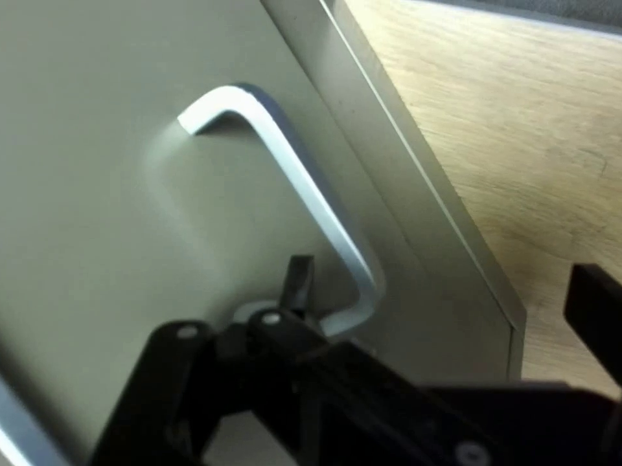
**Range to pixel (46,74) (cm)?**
14.1 cm

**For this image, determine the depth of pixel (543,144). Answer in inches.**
12.8 in

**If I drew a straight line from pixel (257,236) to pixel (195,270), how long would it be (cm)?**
3.1 cm

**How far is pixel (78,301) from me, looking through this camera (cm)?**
12.5 cm

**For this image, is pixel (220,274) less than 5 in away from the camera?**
no

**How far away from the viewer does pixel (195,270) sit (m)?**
0.152 m

